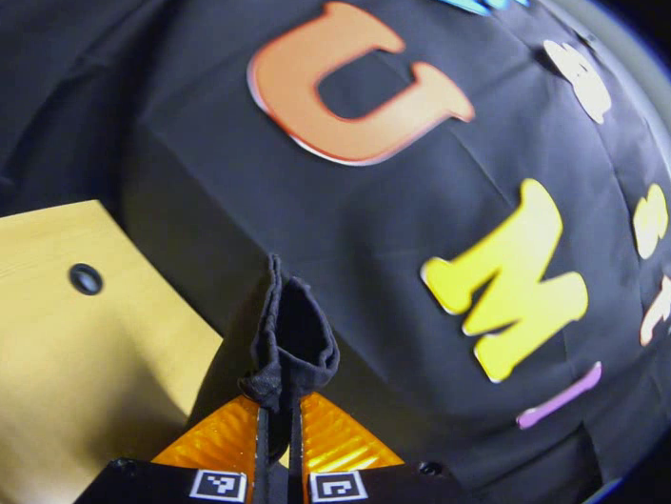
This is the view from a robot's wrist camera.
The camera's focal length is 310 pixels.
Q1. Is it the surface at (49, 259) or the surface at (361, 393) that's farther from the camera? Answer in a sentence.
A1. I'd go with the surface at (361, 393).

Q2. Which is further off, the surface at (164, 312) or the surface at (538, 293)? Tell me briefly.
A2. the surface at (538, 293)

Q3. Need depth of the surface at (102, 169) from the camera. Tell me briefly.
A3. Estimated at 16.2 inches.

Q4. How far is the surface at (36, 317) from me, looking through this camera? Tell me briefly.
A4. Maybe 7.8 inches.

